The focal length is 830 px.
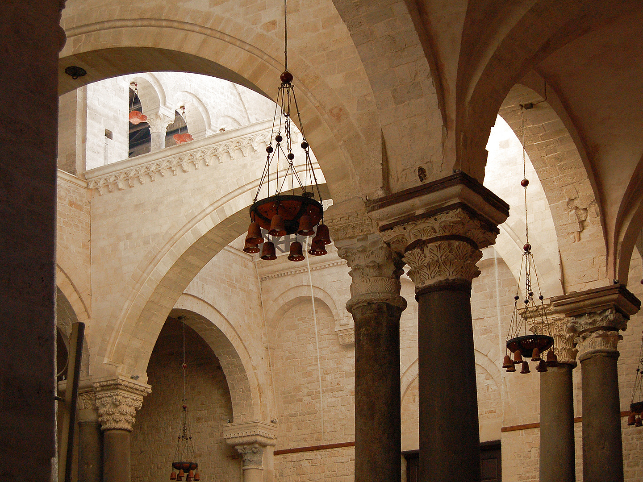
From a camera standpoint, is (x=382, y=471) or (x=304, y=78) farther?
(x=304, y=78)

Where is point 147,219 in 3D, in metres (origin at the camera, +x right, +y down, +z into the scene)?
(-2.79, -0.34, 13.21)

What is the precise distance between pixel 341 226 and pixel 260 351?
9905 millimetres

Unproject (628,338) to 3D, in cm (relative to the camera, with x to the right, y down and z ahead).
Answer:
(467, 148, 1263)

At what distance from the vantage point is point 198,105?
2092 centimetres

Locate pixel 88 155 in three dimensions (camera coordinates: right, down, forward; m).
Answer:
(-4.20, -1.55, 14.86)

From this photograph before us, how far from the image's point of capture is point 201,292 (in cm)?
1515

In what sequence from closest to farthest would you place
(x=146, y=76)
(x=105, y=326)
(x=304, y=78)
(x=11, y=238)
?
(x=11, y=238) < (x=304, y=78) < (x=105, y=326) < (x=146, y=76)

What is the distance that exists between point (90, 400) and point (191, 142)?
4331mm

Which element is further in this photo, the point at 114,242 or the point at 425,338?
the point at 114,242

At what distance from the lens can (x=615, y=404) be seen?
8.28 meters

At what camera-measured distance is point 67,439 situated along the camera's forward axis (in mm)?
2730

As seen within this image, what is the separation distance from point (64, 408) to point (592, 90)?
7281mm

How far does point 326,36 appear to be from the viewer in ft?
24.3

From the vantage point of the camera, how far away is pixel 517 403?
519 inches

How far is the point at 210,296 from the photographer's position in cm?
1536

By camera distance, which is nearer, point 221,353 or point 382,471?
point 382,471

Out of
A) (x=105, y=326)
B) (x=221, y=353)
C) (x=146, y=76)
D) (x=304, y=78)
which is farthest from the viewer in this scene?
(x=146, y=76)

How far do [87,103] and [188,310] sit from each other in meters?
4.42

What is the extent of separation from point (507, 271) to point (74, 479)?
25.7 feet

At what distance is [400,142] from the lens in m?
6.35

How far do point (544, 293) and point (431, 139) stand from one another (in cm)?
471

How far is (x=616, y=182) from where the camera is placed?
897cm
